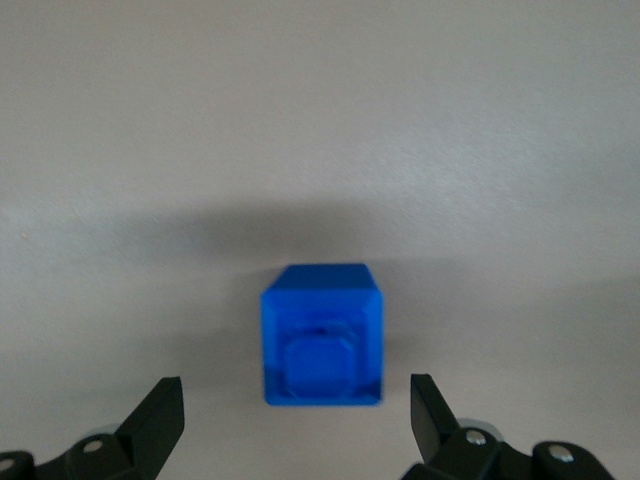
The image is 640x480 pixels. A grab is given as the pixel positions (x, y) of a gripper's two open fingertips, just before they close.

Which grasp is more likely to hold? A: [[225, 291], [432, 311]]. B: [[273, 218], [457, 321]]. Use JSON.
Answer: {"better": "A", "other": "slips"}

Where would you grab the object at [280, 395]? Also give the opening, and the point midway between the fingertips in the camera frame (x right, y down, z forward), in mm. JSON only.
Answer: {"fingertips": [[249, 326], [405, 329]], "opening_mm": 68, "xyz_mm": [1, 38, 166]}

